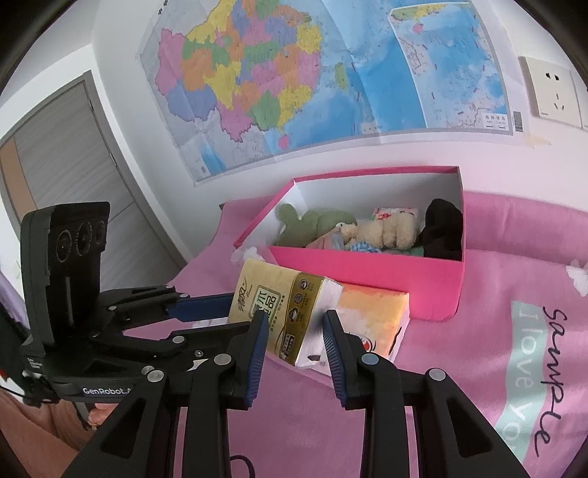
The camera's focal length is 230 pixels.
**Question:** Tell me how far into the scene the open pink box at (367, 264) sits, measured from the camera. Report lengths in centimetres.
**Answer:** That's 19.7 centimetres.

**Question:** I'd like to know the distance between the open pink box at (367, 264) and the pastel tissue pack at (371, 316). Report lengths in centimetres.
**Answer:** The distance is about 4.6 centimetres.

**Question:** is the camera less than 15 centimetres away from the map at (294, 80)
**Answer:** no

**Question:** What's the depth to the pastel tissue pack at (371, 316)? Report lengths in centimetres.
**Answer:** That's 18.4 centimetres.

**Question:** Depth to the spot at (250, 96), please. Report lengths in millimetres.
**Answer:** About 371 millimetres from the camera.

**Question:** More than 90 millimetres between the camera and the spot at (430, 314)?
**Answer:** yes

